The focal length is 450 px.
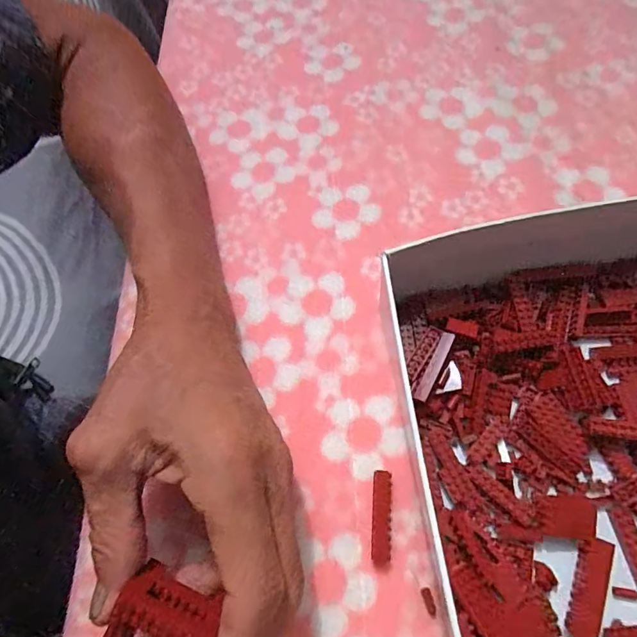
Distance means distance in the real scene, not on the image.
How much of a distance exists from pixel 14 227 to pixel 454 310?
0.622 m

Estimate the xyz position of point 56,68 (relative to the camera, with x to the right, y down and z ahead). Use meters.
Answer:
(-0.158, -0.150, 0.269)

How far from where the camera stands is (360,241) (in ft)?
0.944

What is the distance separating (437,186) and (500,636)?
25.1 centimetres

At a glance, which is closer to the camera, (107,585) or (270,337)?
(107,585)

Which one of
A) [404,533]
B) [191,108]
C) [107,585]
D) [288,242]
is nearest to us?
[107,585]

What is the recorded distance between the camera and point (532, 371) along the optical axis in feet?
0.768

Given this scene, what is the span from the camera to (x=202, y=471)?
15.8 centimetres

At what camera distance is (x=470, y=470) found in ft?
0.710

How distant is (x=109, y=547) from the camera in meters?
0.170

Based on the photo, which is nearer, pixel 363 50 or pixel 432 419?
pixel 432 419

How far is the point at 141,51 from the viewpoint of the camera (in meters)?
0.302

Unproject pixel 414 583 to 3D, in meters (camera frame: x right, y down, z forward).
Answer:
(0.045, 0.122, 0.206)

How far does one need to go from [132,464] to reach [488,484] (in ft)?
0.525

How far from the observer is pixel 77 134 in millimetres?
264

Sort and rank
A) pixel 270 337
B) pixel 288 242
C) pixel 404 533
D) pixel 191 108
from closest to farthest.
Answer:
pixel 404 533 < pixel 270 337 < pixel 288 242 < pixel 191 108

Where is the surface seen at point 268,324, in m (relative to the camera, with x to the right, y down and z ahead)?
(-0.030, 0.004, 0.265)

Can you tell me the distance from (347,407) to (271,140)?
0.201 metres

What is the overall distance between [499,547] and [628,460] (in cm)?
7.7

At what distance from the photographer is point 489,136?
0.320 metres

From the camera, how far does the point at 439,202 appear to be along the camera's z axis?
0.294m

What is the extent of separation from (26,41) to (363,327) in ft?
0.832

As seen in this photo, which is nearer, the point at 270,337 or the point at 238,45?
the point at 270,337
